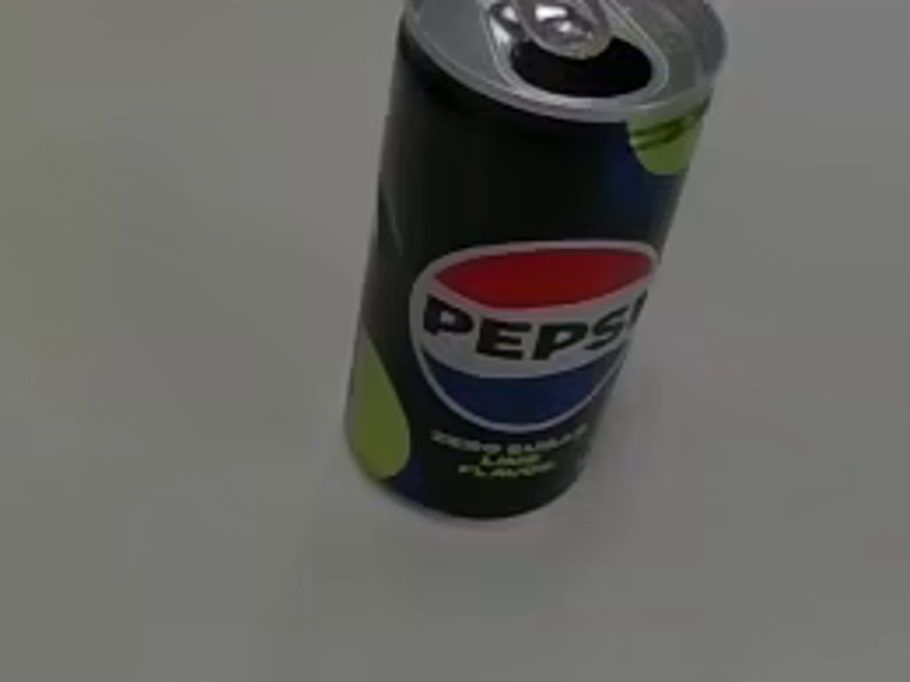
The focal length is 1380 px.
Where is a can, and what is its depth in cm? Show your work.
Pixel: (530, 229)
Edge pixels: (380, 185), (655, 269)
Apparent span = sqrt((655 - 380)^2 + (269 - 185)^2) = 288 px
Real span ≈ 4.9 cm
Depth = focal length * real span / apparent span = 1380 * 4.9 / 288 = 23.5 cm
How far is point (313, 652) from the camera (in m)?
0.253
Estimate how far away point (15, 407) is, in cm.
28.4
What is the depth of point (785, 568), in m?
0.279
